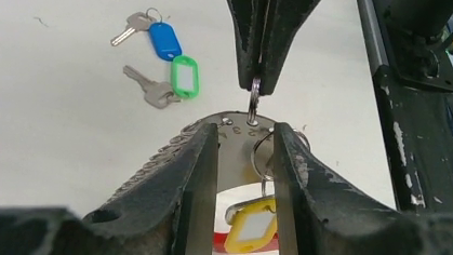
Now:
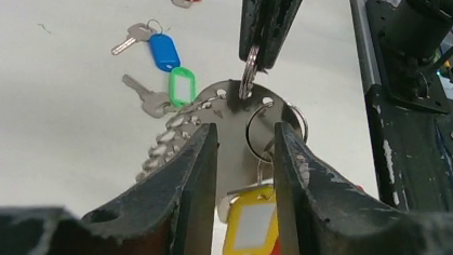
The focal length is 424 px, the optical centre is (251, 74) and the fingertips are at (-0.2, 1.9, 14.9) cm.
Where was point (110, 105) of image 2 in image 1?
[112, 97]
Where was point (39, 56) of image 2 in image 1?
[37, 51]
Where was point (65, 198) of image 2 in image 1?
[68, 195]
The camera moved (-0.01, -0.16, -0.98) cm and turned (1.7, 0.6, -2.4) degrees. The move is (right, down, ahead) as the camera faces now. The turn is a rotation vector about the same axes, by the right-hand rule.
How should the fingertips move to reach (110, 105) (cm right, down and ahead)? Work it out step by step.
Match in image 1: (112, 97)
Lens distortion: small
Corrected for the turn = (112, 97) rotated by (-1.7, -0.6, 2.4) degrees = (106, 104)
Shift in x = 106 - 110 = -4 px, too small to triangulate
Depth by eye ≈ 32.9 cm
Right of the camera = (x - centre x) × depth / focal length = (110 - 251) × 32.9 / 424 = -10.9 cm
Down from the camera = (y - centre y) × depth / focal length = (105 - 74) × 32.9 / 424 = 2.4 cm
From the fingertips = (right, down, depth) - fingertips = (-10.9, 2.4, 32.9) - (-0.2, 1.9, 14.9) = (-10.7, 0.5, 18.0) cm
Between the fingers? no
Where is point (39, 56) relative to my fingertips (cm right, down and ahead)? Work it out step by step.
Match in image 1: (37, 51)
Lens distortion: small
Corrected for the turn = (37, 51) rotated by (-1.7, -0.6, 2.4) degrees = (33, 54)
Shift in x = 33 - 39 = -6 px, too small to triangulate
Depth by eye ≈ 34.4 cm
Right of the camera ≈ -17.4 cm
Down from the camera ≈ -1.5 cm
From the fingertips = (right, down, depth) - fingertips = (-17.4, -1.5, 34.4) - (-0.2, 1.9, 14.9) = (-17.2, -3.4, 19.5) cm
Between the fingers? no
